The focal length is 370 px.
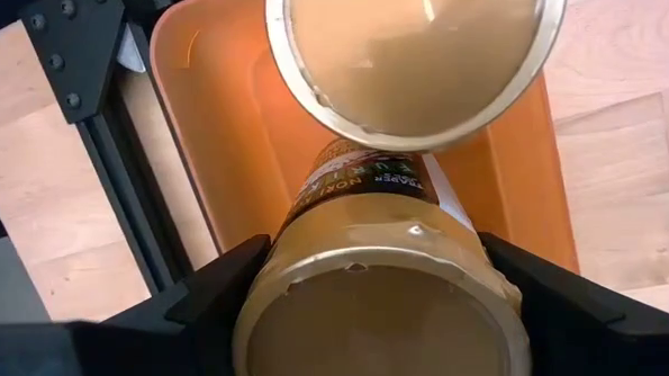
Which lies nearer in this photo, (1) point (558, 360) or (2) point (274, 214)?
(1) point (558, 360)

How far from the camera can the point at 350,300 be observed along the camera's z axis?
0.224ft

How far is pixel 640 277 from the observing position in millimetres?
182

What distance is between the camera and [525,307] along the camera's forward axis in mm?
80

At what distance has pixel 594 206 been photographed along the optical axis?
0.586 ft

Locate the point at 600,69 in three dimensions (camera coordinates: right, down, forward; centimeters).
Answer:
(12.0, -5.4, 16.4)

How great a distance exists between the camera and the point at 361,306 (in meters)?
0.069

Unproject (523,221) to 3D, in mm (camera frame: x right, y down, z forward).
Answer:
(94, 17, 181)

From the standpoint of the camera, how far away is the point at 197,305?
66mm

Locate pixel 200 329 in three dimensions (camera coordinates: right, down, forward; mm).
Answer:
(-24, 25, 64)

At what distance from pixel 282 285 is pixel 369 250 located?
17mm

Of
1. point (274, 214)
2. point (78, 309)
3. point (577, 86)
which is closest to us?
point (577, 86)

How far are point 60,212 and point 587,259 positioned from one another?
1.056 feet

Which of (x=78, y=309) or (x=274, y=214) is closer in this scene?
(x=274, y=214)

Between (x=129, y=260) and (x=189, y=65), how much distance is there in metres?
0.141

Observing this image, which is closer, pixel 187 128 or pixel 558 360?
pixel 558 360

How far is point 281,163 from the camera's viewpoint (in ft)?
0.665

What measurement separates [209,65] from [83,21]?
64 mm

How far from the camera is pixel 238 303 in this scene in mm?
81

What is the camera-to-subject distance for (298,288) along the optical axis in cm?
6.8

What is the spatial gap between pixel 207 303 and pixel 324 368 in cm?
2.7

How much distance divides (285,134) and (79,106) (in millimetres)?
110

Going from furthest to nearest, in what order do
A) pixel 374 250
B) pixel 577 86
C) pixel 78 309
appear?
1. pixel 78 309
2. pixel 577 86
3. pixel 374 250
